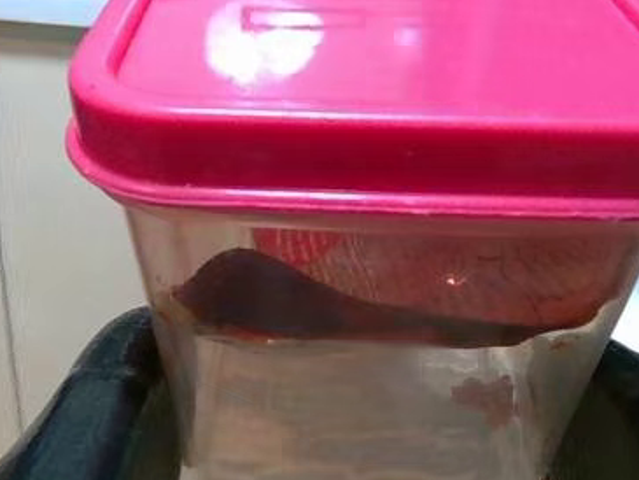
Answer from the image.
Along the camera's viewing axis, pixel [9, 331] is 875mm out.
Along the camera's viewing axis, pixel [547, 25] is 77mm out.
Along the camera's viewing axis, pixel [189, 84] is 61mm out.
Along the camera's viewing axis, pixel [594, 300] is 69mm out.
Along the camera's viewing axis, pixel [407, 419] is 86mm out.
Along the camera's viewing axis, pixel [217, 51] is 68mm out.
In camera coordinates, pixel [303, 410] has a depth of 86mm.
